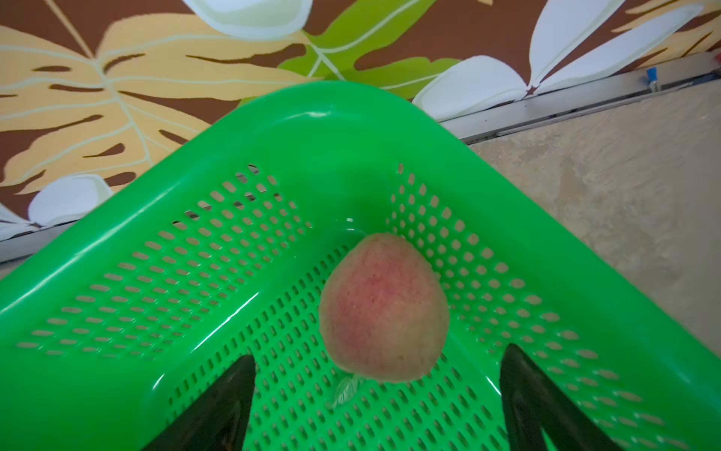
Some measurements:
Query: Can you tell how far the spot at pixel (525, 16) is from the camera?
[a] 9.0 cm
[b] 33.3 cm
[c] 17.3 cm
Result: c
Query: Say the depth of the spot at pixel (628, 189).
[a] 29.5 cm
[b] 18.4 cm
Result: b
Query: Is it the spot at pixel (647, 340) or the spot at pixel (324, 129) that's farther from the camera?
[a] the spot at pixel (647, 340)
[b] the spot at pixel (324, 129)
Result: b
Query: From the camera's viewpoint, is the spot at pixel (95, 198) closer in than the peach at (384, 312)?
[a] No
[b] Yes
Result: a
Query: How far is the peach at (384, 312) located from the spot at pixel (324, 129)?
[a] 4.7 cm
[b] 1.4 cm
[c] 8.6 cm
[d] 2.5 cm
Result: c
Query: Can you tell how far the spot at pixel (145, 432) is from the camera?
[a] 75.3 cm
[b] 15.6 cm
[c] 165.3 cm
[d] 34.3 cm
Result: b
